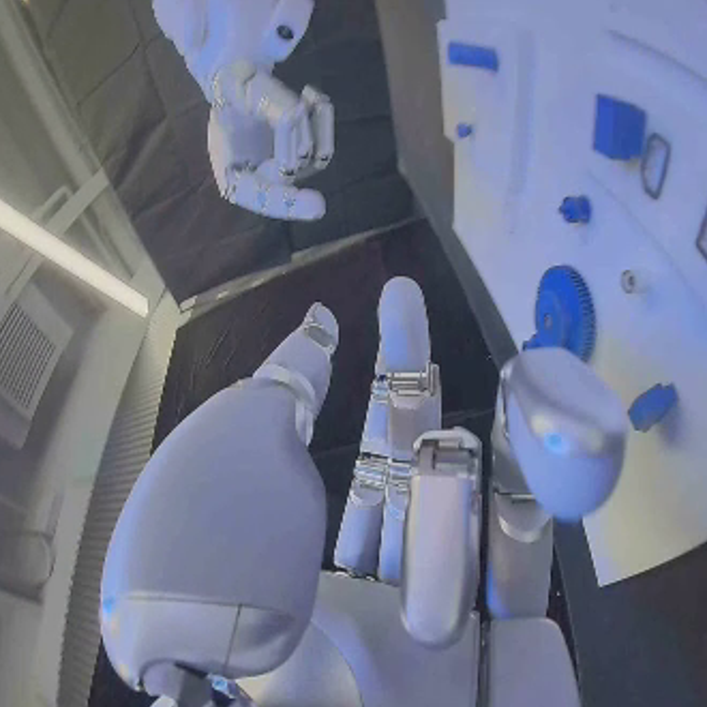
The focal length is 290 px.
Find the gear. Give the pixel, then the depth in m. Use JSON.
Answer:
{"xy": [564, 307], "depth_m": 0.171}

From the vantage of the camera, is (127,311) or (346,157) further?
(127,311)

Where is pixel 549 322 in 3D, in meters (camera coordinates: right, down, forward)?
(0.143, -0.023, 0.188)

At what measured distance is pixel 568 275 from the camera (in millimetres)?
173

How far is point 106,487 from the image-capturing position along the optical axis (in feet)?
3.00

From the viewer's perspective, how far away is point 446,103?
0.29 metres

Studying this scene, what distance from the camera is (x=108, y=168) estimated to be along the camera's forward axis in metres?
0.85

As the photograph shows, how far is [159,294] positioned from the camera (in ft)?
5.57

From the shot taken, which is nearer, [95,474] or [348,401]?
[348,401]

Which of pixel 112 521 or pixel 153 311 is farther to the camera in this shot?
pixel 153 311

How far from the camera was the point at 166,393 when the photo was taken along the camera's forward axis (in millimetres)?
1078

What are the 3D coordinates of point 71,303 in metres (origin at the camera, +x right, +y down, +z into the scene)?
(-2.047, -0.399, 1.508)

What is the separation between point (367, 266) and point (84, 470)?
1.55 m

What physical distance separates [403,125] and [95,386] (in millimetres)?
1876

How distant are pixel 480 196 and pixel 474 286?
10.9 centimetres

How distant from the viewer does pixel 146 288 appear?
1.75m

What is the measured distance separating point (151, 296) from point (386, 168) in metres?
1.63

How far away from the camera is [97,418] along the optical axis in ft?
3.81
